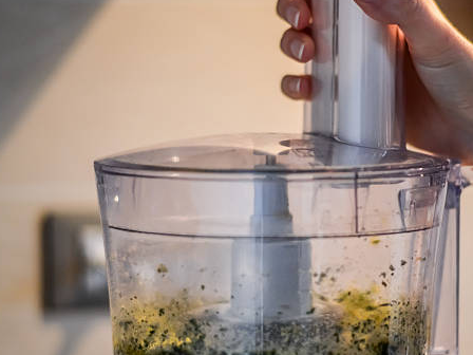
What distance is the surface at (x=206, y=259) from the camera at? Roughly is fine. Estimated at 59 cm.
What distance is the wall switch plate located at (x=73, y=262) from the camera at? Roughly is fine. Estimated at 92 cm.
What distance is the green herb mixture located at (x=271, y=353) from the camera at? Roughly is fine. Estimated at 58 cm.
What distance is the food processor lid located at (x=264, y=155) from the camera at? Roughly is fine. Estimated at 59 cm.
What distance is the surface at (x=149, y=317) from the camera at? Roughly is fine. Estimated at 60 cm.
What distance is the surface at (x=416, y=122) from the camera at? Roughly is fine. Estimated at 80 cm.
